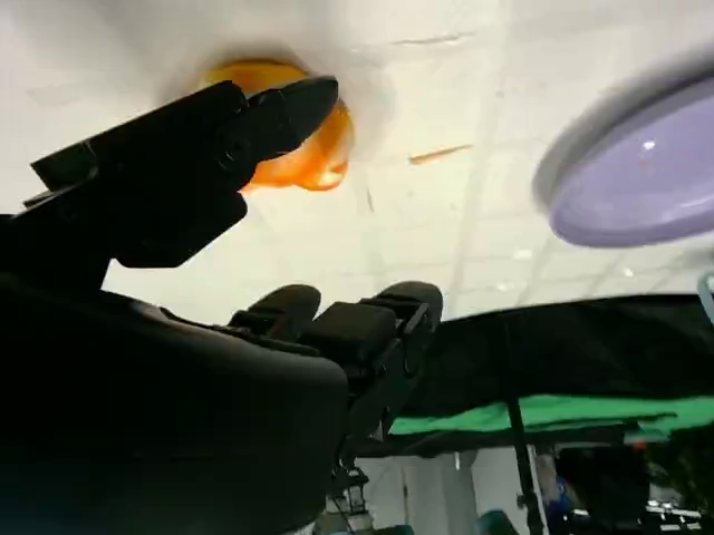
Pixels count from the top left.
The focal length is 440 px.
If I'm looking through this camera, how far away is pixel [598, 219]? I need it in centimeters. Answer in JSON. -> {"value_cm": 36.5}
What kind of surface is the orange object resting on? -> A white surface with faint grid lines
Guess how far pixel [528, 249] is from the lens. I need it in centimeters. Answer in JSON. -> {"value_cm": 44.0}
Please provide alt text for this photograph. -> A black robotic hand is positioned over a glossy orange object on a white surface, with a purple dish nearby.
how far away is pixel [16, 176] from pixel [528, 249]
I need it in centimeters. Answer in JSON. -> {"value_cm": 43.3}
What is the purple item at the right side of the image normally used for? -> It is a dish that is normally used for holding or serving food.
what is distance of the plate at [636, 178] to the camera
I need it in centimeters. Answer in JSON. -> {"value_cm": 32.9}
